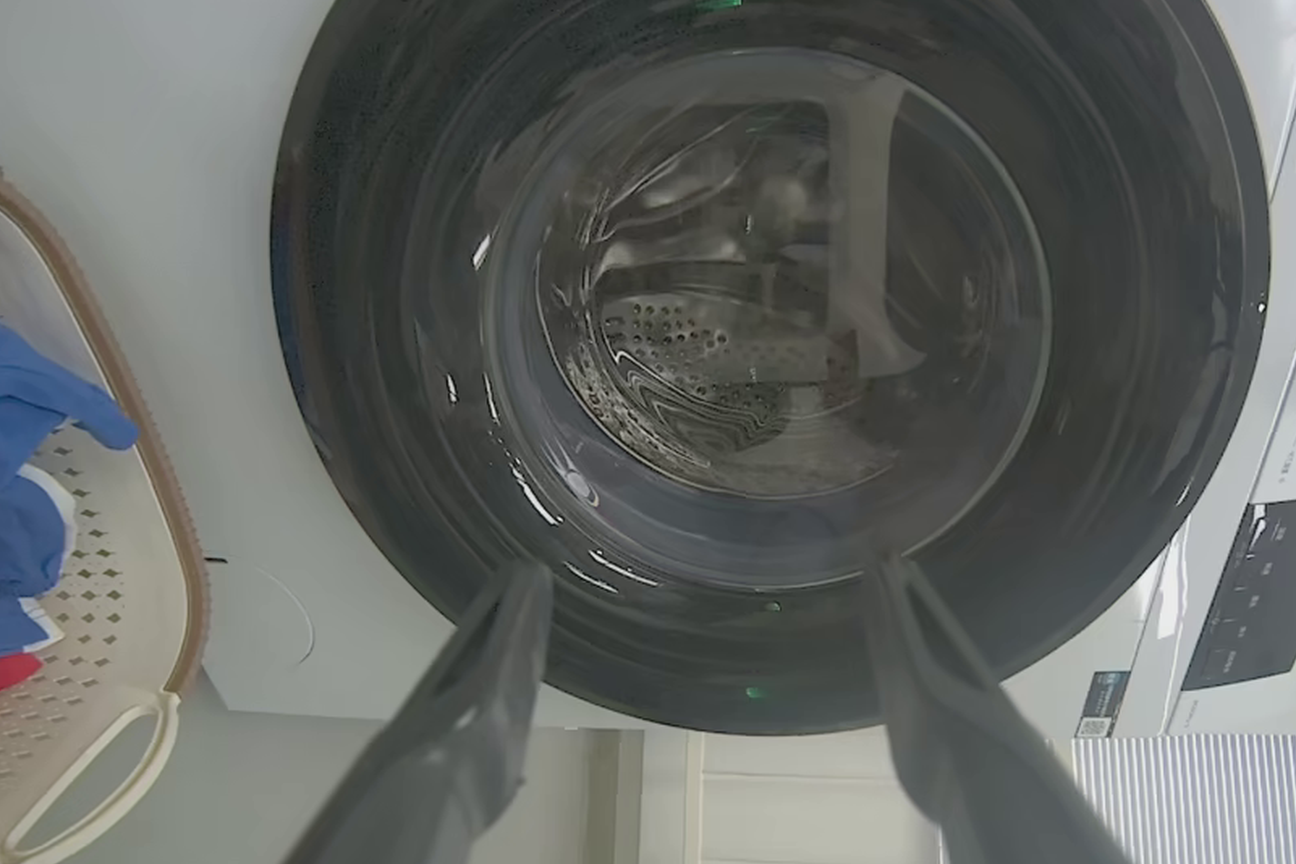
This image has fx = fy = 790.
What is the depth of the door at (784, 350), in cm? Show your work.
True span ≈ 49.1 cm
Edge pixels: (283, 350), (1257, 350)
Span in the image = 1257 - 283 = 974 px
Distance = focal length * true span / span in the image = 790 * 49.1 / 974 = 39.8 cm
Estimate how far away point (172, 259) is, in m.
0.43
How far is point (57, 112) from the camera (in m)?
0.40
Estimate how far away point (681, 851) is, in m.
2.06
